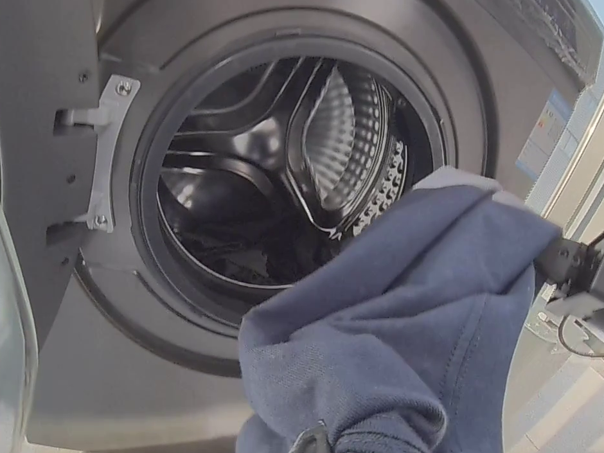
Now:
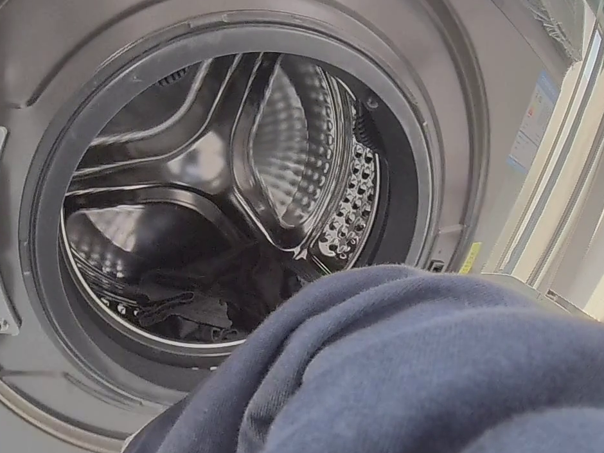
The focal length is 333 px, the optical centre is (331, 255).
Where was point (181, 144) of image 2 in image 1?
[246, 124]
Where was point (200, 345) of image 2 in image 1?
[241, 283]
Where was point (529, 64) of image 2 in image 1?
[541, 83]
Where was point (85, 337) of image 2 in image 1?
[161, 247]
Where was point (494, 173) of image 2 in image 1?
[503, 173]
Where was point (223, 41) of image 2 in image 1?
[297, 47]
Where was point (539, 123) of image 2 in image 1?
[550, 136]
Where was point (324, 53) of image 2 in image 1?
[369, 63]
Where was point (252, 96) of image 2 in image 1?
[310, 92]
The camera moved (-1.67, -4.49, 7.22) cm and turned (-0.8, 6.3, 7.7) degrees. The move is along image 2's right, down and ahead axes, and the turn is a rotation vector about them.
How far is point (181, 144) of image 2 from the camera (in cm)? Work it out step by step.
Match in image 1: (246, 124)
Lens distortion: too large to triangulate
Estimated depth ≈ 41.3 cm
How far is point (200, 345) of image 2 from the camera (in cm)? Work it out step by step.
Match in image 1: (241, 283)
Lens distortion: too large to triangulate
Estimated depth ≈ 32.7 cm
